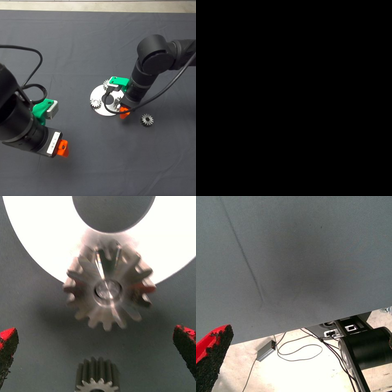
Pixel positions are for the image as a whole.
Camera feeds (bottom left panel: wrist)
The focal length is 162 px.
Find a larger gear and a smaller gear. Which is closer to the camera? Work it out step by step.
Larger gear: pixel (109, 293), depth ≈ 9.6 cm
Smaller gear: pixel (97, 377), depth ≈ 15.1 cm
Depths: 9.6 < 15.1
Answer: larger gear
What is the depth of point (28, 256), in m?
0.118
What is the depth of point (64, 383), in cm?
18.8
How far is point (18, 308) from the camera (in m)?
0.143
